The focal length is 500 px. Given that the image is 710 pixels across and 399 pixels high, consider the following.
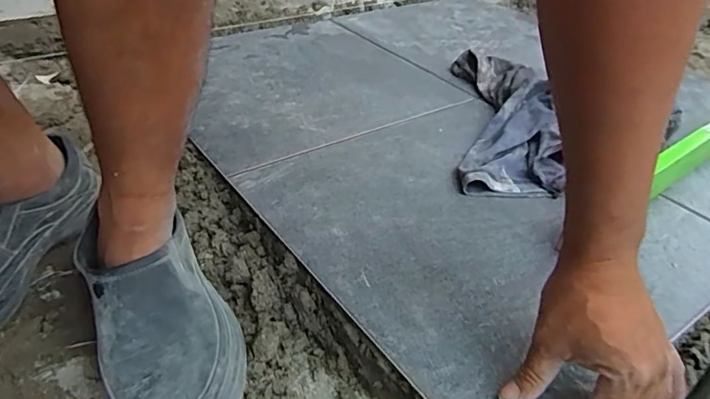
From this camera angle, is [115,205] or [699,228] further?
[699,228]

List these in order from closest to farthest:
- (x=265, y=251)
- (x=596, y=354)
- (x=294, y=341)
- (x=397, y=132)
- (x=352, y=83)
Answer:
(x=596, y=354)
(x=294, y=341)
(x=265, y=251)
(x=397, y=132)
(x=352, y=83)

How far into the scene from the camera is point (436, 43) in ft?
3.09

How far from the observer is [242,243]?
0.52 metres

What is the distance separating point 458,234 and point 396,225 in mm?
61

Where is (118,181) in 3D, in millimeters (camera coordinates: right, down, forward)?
(-182, -13, 388)

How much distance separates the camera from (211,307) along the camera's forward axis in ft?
1.36

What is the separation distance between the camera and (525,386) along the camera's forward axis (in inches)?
13.19

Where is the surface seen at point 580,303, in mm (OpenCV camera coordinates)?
(142, 66, 310)

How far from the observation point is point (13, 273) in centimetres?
44.7

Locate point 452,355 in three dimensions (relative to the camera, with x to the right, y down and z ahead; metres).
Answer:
(0.075, 0.121, 0.379)

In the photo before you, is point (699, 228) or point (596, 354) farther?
point (699, 228)

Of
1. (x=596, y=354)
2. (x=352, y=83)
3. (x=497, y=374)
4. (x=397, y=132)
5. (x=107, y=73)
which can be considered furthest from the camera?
(x=352, y=83)

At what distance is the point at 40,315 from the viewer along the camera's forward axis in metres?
0.46

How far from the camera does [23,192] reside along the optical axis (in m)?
0.46

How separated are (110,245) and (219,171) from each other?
184 mm

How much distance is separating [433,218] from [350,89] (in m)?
0.31

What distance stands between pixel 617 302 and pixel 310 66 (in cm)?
62.6

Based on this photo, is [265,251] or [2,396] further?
[265,251]

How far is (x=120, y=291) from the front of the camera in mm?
378

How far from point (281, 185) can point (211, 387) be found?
24.8 cm

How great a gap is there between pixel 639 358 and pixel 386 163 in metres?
0.35

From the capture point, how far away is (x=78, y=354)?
1.412ft
